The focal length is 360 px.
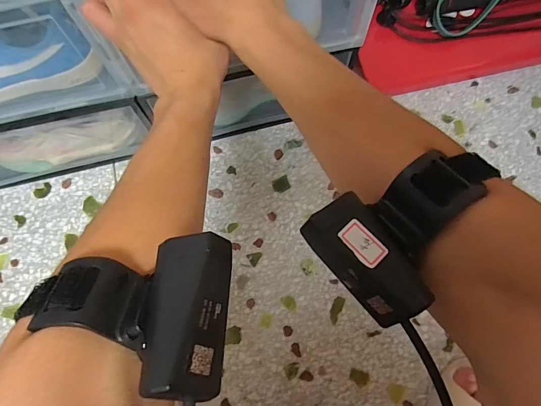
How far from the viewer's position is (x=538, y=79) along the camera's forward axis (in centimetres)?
73.5

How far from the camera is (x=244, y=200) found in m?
0.65

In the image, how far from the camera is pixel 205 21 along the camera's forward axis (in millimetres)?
270

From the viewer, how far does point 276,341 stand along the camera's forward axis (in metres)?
0.59

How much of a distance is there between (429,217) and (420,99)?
0.61 metres

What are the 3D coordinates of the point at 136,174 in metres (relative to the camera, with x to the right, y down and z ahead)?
(-0.088, -0.018, 0.238)

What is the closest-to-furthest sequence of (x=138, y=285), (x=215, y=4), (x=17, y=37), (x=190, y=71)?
(x=138, y=285) → (x=215, y=4) → (x=190, y=71) → (x=17, y=37)

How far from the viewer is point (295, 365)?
580mm

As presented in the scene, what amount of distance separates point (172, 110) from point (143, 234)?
0.385 ft

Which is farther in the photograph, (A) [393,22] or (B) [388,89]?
(B) [388,89]

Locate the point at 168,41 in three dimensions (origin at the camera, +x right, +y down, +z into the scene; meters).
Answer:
(-0.081, -0.128, 0.288)

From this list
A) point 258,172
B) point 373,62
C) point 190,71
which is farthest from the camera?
point 373,62

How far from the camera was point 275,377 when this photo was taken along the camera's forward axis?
1.891ft

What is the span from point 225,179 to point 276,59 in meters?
0.43

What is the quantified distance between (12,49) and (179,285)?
1.498 ft

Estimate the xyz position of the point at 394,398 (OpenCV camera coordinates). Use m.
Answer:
(0.194, 0.305, 0.566)

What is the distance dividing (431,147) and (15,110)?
21.31 inches

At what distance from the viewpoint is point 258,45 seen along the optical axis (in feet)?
0.86

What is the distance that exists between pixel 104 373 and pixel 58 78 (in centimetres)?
46.1

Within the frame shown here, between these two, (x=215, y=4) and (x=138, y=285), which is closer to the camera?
(x=138, y=285)

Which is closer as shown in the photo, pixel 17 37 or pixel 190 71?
pixel 190 71

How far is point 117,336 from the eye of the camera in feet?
0.53

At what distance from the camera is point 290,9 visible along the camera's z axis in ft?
1.50
